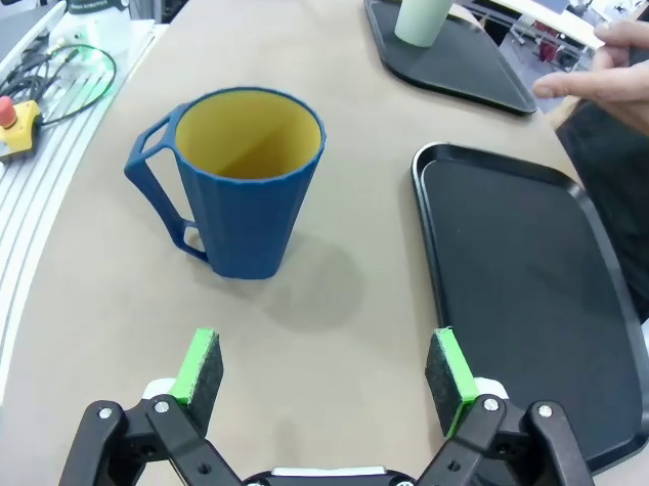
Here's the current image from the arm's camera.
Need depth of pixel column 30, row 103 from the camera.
16.5 inches.

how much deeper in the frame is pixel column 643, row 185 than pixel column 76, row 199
3.4 inches.

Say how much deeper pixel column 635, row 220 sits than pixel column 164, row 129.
2.1 inches.

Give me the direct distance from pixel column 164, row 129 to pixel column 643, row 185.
22.9 inches.

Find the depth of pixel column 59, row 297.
8.8 inches.

